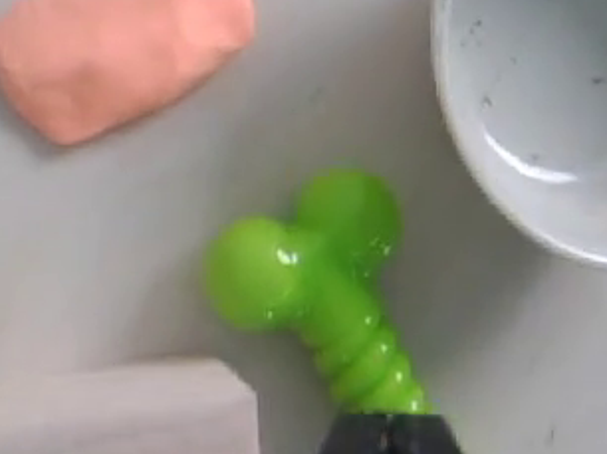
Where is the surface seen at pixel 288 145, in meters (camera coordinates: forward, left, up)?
(0.288, 0.004, 0.024)

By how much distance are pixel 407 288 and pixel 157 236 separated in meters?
0.077

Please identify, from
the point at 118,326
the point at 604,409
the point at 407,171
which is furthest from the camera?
the point at 604,409

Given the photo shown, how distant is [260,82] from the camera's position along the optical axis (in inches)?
11.22

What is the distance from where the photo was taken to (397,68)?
0.969ft

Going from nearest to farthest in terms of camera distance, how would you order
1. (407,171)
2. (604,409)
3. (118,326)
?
(118,326)
(407,171)
(604,409)

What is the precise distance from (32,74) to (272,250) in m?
0.077

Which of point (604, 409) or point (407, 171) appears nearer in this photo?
point (407, 171)

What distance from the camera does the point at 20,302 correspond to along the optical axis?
0.271 m

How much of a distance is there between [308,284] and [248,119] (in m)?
0.054

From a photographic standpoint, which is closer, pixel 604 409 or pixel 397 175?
pixel 397 175

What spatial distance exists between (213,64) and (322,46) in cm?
3.6

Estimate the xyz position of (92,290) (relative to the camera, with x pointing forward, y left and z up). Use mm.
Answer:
(275, 58, -17)

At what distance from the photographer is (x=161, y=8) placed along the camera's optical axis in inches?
10.48

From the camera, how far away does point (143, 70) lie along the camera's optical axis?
10.43 inches

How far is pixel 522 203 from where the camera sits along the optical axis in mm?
268

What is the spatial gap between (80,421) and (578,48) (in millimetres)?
188

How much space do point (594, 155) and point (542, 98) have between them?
0.084ft

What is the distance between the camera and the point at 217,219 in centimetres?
28.3

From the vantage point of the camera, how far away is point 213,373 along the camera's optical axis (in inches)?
9.99

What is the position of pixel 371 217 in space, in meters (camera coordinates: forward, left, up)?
(0.271, -0.019, 0.003)

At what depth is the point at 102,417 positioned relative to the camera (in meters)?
0.224
